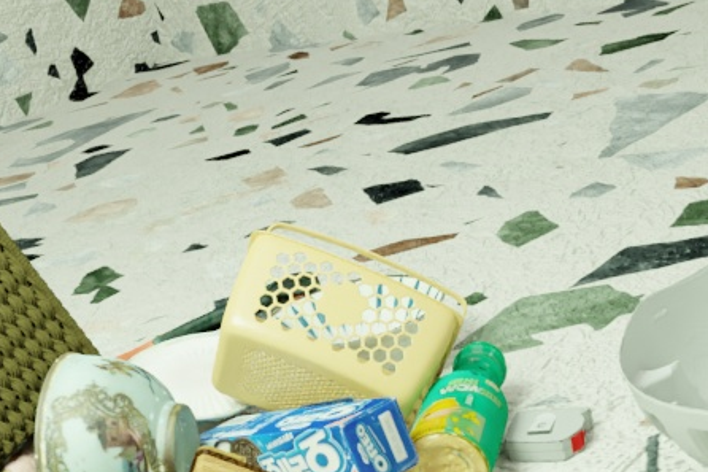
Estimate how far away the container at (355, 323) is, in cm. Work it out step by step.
Endpoints: (228, 297), (442, 371)
Actual size ≈ 18.5 cm
Size in the image = √((442 - 228)² + (371 - 297)²) = 226 px
Focal length ≈ 1460 px
Distance from the camera = focal length · actual size / size in the image = 1460 · 18.5 / 226 = 119.5 cm
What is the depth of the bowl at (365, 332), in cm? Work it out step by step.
Endpoints: (241, 331), (458, 331)
Actual size ≈ 20.1 cm
Size in the image = 458 - 241 = 217 px
Distance from the camera = focal length · actual size / size in the image = 1460 · 20.1 / 217 = 135.2 cm
